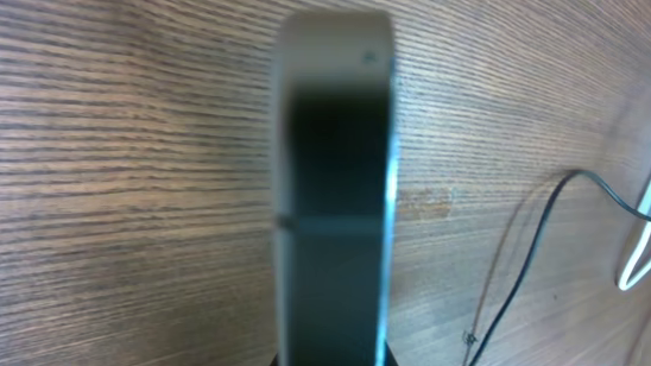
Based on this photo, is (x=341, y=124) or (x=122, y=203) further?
(x=122, y=203)

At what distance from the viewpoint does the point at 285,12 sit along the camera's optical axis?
11.9 centimetres

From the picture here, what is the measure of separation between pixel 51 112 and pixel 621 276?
1.855 feet

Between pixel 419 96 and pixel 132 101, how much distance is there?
4.30 inches

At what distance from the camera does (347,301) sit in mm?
51

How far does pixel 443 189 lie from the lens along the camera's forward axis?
0.630ft

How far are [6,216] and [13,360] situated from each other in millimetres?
43

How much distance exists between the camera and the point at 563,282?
0.341 metres

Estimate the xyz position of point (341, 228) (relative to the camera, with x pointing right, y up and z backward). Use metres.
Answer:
(0.002, -0.006, -0.047)

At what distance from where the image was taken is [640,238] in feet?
1.428

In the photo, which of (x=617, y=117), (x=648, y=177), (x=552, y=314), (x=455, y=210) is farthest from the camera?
(x=648, y=177)

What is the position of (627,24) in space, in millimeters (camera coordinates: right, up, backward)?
(203, 106, -253)

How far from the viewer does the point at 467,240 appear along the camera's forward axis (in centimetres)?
22.1

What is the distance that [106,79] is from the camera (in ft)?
0.323

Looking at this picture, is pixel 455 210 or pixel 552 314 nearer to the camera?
pixel 455 210

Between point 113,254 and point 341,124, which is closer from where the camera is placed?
point 341,124

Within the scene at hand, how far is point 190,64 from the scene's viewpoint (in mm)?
109

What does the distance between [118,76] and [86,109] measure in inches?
0.45

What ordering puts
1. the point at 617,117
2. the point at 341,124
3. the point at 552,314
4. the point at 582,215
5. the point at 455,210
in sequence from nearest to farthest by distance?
1. the point at 341,124
2. the point at 455,210
3. the point at 617,117
4. the point at 582,215
5. the point at 552,314

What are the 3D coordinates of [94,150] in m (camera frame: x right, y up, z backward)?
(-0.060, 0.008, -0.102)

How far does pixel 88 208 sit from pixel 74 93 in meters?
0.030

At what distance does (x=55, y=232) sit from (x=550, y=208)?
287 mm

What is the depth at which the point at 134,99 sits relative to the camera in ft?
0.340
